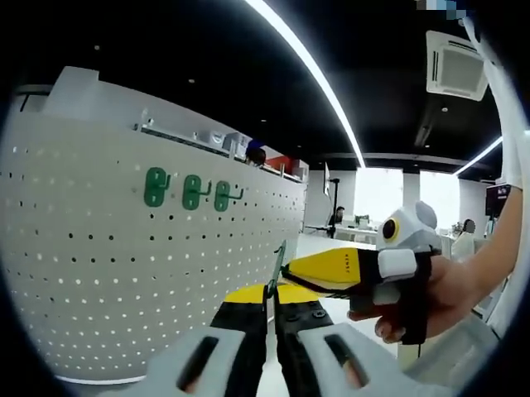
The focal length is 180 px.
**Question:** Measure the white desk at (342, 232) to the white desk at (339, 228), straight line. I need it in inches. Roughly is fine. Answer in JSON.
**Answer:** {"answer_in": 4}

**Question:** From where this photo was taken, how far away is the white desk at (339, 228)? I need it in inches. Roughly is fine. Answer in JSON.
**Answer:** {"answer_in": 131}

